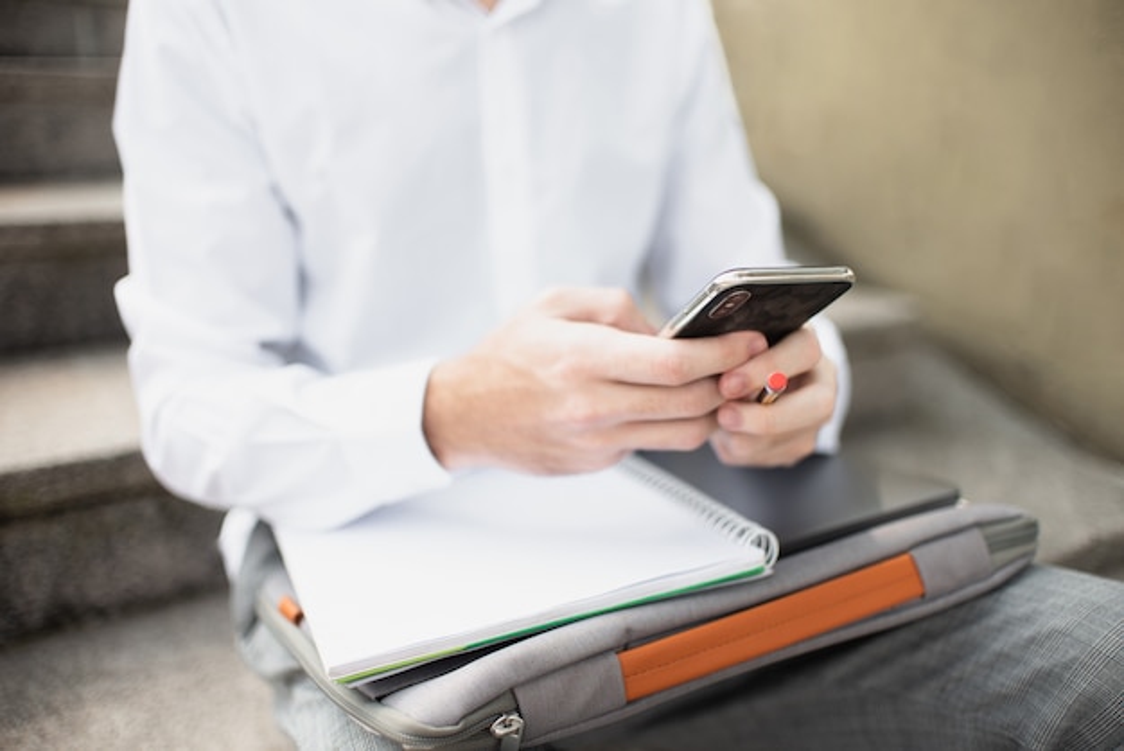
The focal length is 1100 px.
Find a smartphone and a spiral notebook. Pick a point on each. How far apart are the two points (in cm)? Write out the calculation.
Smartphone: at (760, 300), depth ≈ 48.3 cm
Spiral notebook: at (510, 563), depth ≈ 51.6 cm
Difference in the image plane ≈ 16.4 cm
Depth difference = 51.6 - 48.3 = 3.3 cm
Total distance = √(difference in the image plane² + depth difference²) = √(16.4² + 3.3²) = 16.7 cm
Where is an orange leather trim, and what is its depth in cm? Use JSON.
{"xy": [769, 626], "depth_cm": 52.0}
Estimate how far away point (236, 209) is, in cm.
60.2
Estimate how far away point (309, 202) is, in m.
0.641
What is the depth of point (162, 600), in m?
0.775
